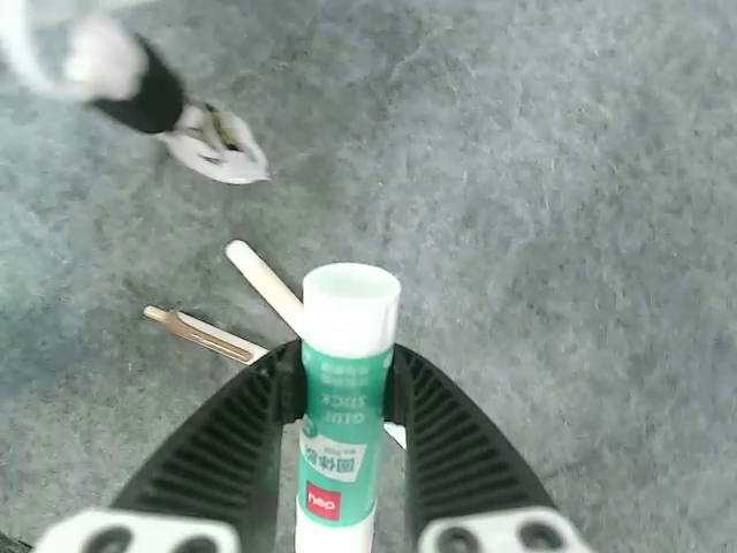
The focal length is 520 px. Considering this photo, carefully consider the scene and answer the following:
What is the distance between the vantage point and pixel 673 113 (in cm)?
27.3

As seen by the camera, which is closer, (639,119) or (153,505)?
(153,505)

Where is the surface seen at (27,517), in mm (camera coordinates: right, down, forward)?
(-185, 126, 271)

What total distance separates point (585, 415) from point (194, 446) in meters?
0.25

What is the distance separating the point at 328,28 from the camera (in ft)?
0.84

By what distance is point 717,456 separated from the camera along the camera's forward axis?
0.29 meters

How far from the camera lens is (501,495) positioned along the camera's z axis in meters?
0.09

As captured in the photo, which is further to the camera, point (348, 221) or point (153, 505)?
point (348, 221)

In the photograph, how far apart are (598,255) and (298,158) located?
16.5 centimetres

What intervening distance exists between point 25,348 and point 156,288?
7.2 cm

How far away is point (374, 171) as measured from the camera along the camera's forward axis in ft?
0.87

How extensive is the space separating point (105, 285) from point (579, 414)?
10.17 inches

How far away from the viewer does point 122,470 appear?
0.893 ft

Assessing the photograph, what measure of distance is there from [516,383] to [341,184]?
0.463 ft

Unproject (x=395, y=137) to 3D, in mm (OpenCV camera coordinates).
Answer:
(8, -71, 264)

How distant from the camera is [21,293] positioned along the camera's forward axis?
26.0 centimetres

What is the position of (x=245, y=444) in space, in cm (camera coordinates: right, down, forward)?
(-2.5, 3.1, 9.5)

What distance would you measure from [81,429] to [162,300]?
0.08 m

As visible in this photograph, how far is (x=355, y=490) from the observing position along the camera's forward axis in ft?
0.42

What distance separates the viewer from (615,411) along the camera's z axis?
286 millimetres
